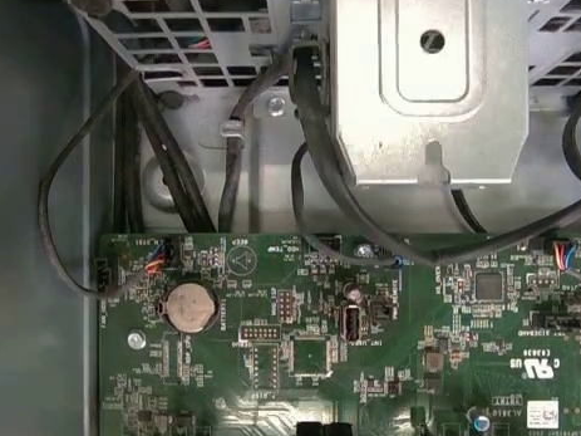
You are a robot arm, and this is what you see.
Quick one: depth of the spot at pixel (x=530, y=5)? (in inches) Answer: 5.6 in
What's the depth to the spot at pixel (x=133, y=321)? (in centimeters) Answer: 20.6 cm
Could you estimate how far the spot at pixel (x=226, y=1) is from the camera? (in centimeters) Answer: 14.5 cm
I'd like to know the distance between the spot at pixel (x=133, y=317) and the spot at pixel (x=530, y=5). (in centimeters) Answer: 17.9 cm
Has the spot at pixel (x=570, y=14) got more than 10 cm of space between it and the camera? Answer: yes
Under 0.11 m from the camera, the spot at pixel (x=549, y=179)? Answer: no
